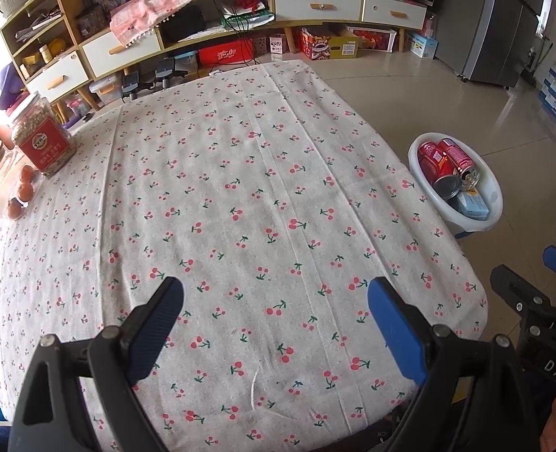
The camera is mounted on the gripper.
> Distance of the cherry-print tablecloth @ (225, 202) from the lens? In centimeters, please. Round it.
~27 cm
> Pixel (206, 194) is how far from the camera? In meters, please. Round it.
~0.28 m
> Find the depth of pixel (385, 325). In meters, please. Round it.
~0.09 m
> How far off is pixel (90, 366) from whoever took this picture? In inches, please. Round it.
~2 in
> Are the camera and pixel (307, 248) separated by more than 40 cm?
no
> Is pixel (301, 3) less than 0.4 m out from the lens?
no
